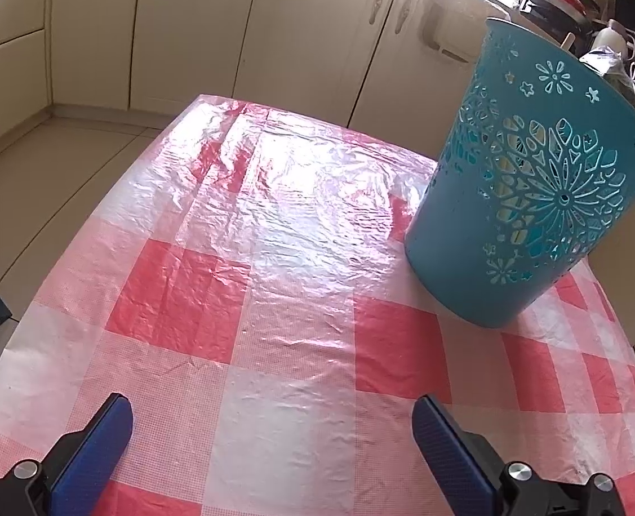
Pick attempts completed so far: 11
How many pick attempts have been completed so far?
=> 11 attempts
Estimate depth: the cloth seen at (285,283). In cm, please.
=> Roughly 17.1 centimeters
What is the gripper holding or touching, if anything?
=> Nothing; it is empty
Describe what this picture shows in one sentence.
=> A teal container with cut-out flower patterns stands on a table covered with a shiny red and white checked tablecloth, with two gripper fingers in the foreground and pale cabinets behind.
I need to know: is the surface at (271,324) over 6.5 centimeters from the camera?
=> Yes
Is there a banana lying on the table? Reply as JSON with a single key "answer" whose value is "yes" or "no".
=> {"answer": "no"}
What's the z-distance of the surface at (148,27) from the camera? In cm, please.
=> Roughly 81.6 centimeters
